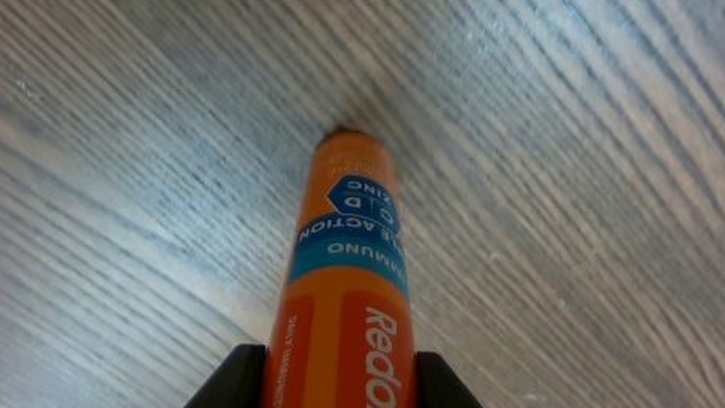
> I'm trying to figure out if the spot at 70,27 or the orange Redoxon tube at 341,269 is closer to the camera. Which? Answer in JSON.
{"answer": "orange Redoxon tube at 341,269"}
> What's the camera's distance to the spot at 277,75 in inches? Answer in JSON.
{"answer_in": 5.9}
> Would you say the spot at 392,2 sits under 3 in away from the camera? Answer in JSON.
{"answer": false}
